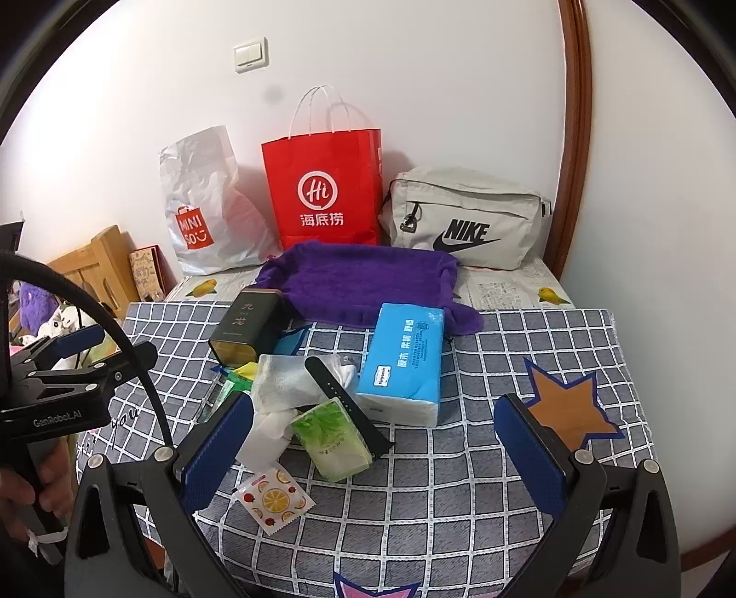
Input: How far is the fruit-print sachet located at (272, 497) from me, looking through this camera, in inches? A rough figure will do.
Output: 9
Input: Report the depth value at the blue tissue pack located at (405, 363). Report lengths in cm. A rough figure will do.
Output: 31
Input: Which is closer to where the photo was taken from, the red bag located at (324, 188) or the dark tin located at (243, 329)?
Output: dark tin
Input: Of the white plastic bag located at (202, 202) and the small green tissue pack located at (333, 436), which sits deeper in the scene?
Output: white plastic bag
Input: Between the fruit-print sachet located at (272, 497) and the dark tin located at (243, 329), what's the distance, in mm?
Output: 224
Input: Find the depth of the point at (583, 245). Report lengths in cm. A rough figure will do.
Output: 58
